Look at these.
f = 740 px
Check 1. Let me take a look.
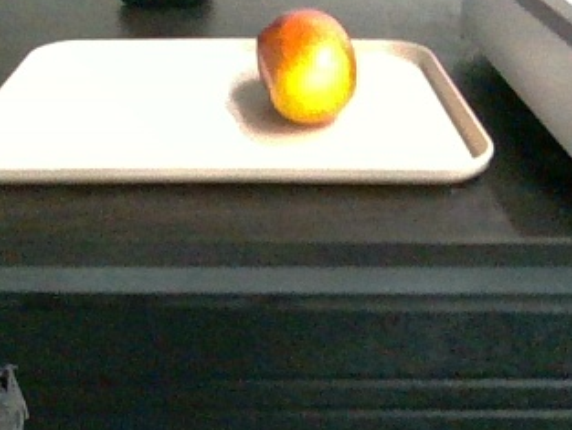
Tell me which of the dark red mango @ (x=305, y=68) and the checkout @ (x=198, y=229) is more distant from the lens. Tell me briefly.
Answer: It would be the dark red mango.
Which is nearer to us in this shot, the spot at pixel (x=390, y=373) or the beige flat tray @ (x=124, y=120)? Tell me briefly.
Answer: The spot at pixel (x=390, y=373), it seems.
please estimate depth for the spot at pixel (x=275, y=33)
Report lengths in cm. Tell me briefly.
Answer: 47.3 cm from the camera.
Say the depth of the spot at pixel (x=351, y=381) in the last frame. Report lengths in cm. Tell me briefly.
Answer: Its depth is about 39.2 cm.
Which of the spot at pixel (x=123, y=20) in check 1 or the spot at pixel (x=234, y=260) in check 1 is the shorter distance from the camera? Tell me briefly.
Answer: Closer: the spot at pixel (x=234, y=260) in check 1
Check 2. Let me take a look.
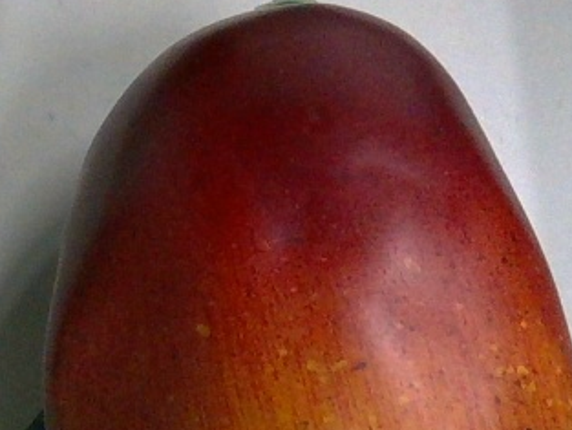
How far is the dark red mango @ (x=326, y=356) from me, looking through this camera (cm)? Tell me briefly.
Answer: 6.5 cm.
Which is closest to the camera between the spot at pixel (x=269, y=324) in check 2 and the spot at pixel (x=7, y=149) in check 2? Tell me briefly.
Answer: The spot at pixel (x=269, y=324) in check 2.
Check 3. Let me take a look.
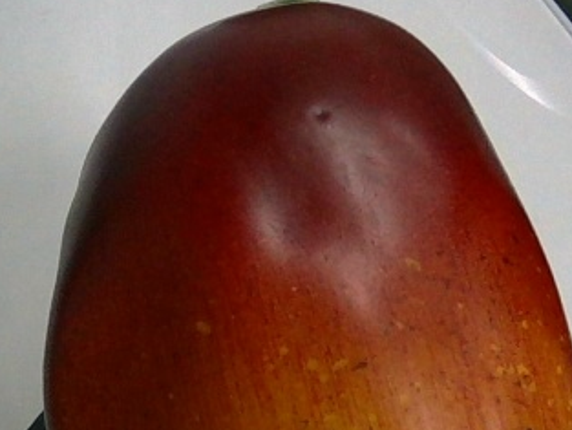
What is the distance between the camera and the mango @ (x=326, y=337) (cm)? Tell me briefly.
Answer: 6.8 cm from the camera.
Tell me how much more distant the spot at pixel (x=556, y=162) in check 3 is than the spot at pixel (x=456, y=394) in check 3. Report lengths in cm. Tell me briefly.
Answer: 16.2 cm farther.
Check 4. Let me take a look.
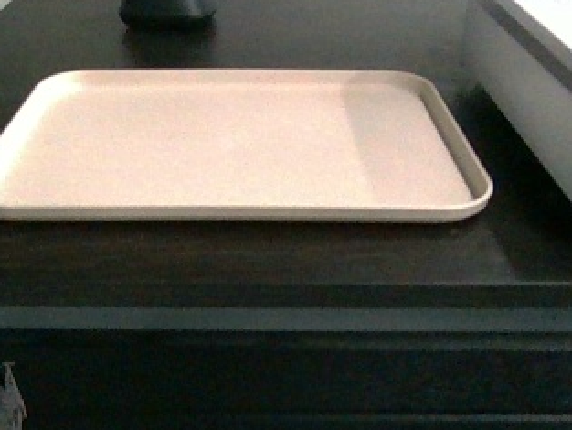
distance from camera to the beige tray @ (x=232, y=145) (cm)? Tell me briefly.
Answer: Looks like 49.7 cm.
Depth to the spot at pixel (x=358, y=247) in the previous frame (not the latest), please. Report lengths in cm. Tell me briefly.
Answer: 7.1 cm.
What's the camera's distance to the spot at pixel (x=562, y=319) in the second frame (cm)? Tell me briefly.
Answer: Looks like 7.8 cm.
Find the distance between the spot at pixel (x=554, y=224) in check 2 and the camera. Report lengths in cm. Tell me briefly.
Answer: That's 13.7 cm.
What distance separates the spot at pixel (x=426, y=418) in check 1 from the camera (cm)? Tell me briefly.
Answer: Roughly 40.5 cm from the viewpoint.
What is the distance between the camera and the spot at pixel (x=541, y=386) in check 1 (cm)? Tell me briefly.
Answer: Somewhere near 39.8 cm.
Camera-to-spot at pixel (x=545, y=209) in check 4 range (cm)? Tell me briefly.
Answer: The depth is 43.0 cm.
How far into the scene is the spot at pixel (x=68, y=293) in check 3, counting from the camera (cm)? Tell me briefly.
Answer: Roughly 7.8 cm.
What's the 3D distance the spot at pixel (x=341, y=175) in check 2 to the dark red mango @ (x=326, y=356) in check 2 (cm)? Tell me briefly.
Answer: roughly 1.8 cm
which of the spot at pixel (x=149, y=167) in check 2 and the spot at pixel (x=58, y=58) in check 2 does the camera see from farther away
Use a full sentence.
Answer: The spot at pixel (x=58, y=58) in check 2 is the more distant one.
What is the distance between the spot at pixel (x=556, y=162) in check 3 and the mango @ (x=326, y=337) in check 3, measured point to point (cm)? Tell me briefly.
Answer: That's roughly 18.3 cm.
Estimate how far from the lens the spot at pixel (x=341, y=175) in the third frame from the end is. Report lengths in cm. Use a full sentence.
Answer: The camera is 7.2 cm from the spot at pixel (x=341, y=175) in the third frame from the end.
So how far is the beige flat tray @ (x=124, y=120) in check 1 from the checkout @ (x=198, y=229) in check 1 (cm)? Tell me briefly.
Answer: Approximately 14.5 cm.
